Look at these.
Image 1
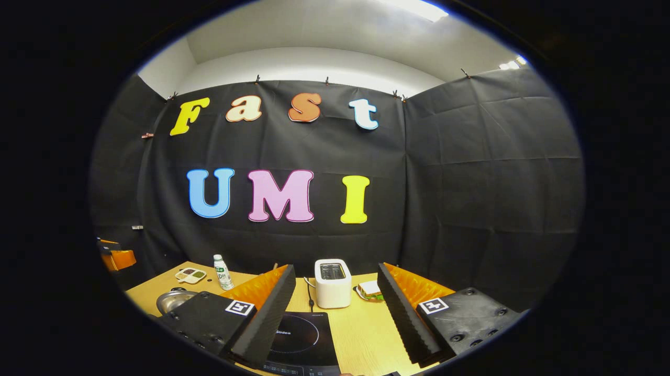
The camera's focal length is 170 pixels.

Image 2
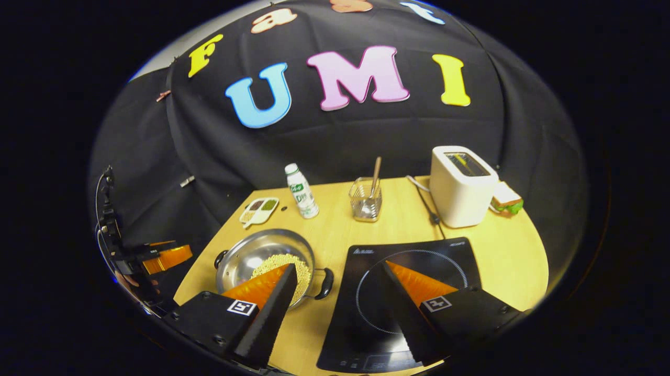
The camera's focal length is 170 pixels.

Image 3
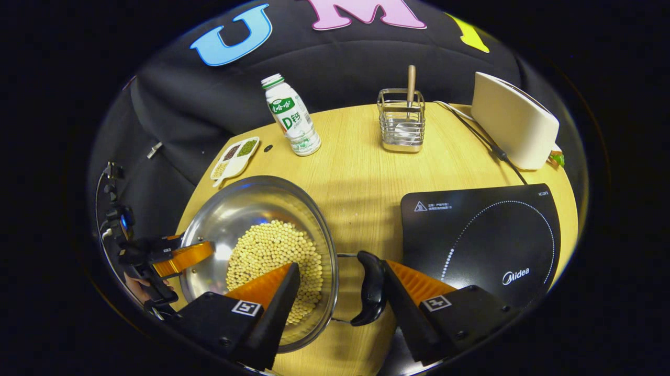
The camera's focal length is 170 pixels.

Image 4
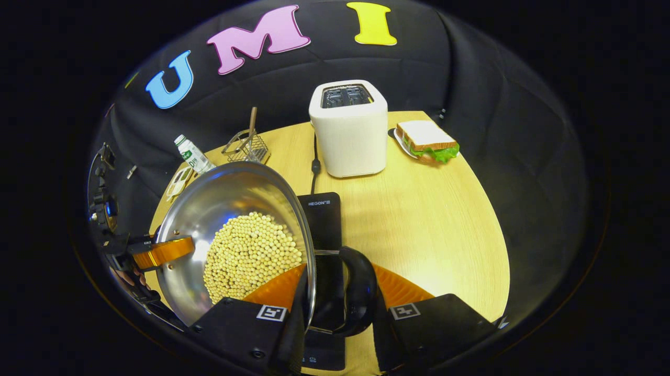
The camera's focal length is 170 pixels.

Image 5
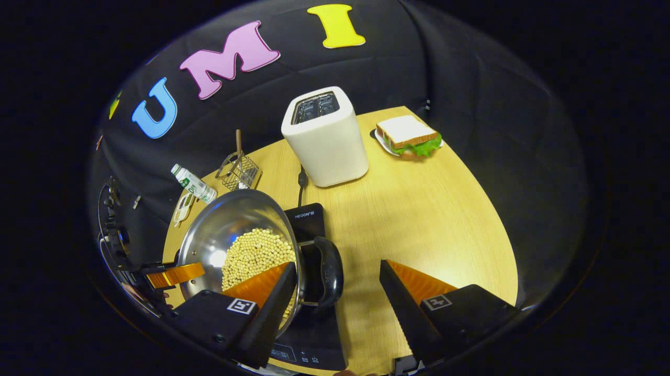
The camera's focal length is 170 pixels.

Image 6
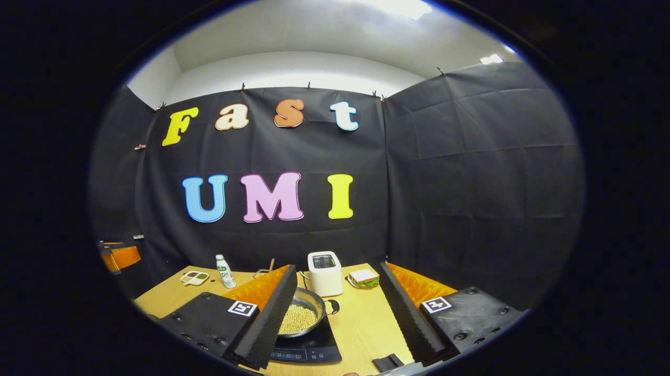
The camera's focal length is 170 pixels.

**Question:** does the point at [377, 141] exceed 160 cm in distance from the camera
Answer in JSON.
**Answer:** {"answer": false}

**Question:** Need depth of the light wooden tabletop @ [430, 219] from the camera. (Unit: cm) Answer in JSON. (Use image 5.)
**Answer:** {"answer_cm": 24.3}

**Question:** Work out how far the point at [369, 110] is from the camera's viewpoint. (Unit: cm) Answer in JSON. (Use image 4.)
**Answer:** {"answer_cm": 22.1}

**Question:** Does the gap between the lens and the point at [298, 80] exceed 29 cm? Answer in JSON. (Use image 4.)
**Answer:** {"answer": true}

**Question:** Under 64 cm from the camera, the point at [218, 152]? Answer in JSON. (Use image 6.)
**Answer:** {"answer": false}

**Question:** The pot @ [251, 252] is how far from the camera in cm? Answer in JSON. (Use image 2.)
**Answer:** {"answer_cm": 40.7}

